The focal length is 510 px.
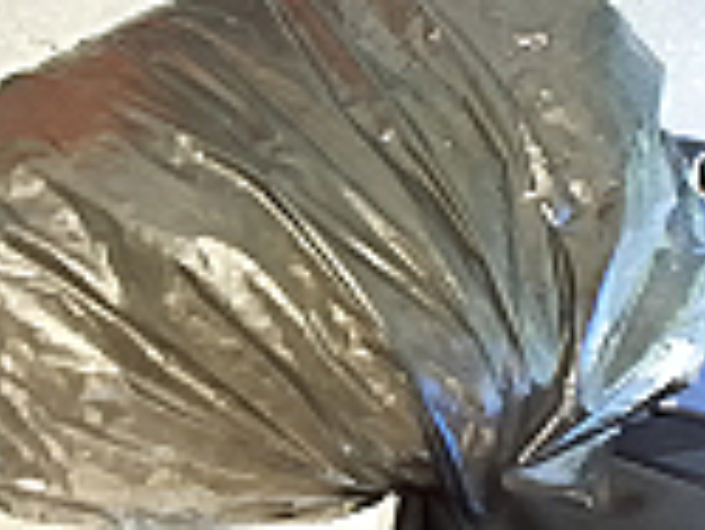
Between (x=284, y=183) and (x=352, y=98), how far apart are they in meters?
0.032

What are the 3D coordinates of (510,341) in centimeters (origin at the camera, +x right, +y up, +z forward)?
(3.9, -1.9, 12.7)

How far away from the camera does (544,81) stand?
0.148 meters

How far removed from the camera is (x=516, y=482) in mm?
128

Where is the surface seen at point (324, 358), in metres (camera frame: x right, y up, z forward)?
(-0.007, -0.023, 0.125)

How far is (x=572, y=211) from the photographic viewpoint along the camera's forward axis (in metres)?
0.138

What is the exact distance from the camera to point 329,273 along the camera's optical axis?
126mm

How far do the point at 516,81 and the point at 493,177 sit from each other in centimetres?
3.2

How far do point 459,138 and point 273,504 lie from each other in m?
0.109

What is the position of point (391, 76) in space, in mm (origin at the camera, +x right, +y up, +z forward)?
(11, 54, 145)

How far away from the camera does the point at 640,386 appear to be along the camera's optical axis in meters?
0.144

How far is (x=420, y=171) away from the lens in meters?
0.134

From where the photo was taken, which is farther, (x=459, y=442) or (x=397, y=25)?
(x=397, y=25)

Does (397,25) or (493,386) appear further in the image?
(397,25)

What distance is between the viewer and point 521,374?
0.127 m

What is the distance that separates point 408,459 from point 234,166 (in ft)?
0.288

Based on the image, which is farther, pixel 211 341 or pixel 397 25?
pixel 397 25

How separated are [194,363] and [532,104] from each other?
0.117 metres

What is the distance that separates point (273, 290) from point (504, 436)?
0.068 meters

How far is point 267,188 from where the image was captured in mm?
132

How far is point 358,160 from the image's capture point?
0.135 metres
